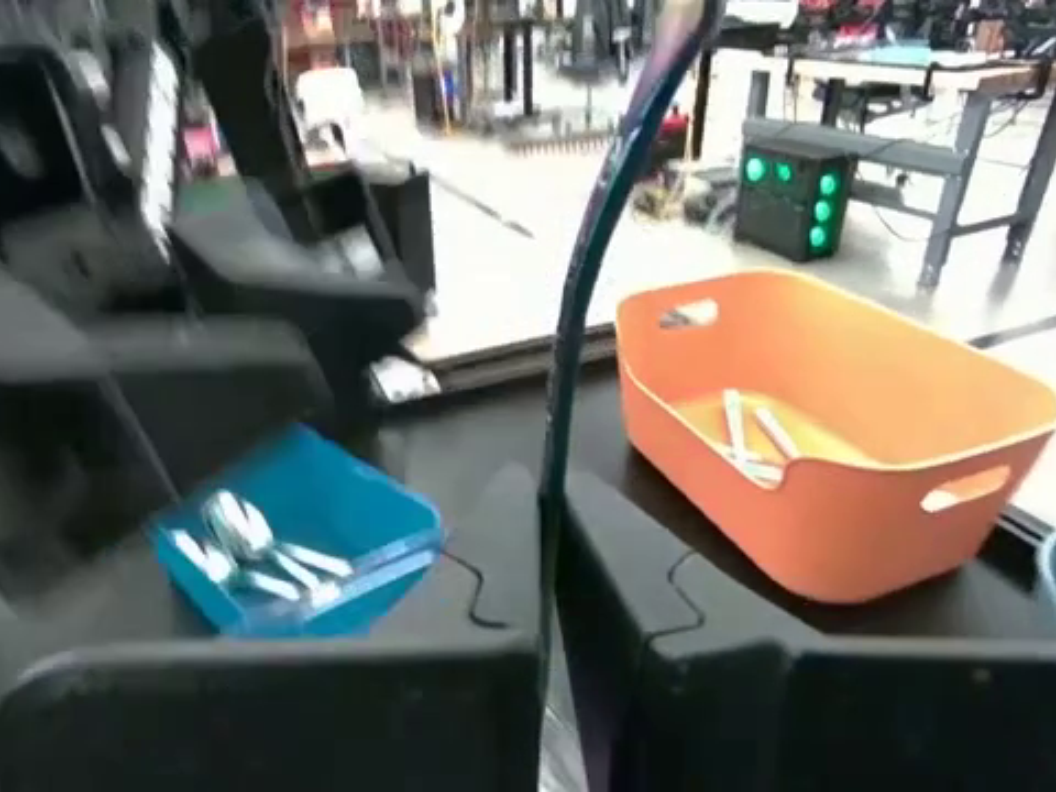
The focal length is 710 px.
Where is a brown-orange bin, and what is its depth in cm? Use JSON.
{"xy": [918, 421], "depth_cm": 49.5}
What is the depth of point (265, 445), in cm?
12.1
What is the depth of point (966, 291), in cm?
272.3
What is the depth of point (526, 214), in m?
3.852
